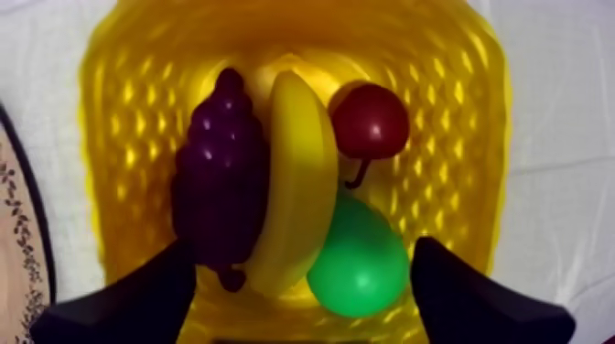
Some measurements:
Query: The small red fruit at 371,119 and the yellow basket at 137,110: which one is nearer to the camera?
A) the small red fruit B) the yellow basket
Result: B
Query: The point at 236,81 and the point at 582,59: which one is nearer to the camera?
A) the point at 236,81 B) the point at 582,59
Result: A
Query: The green pear at 359,262 and the point at 470,91: which one is nearer to the camera?
A) the green pear at 359,262 B) the point at 470,91
Result: B
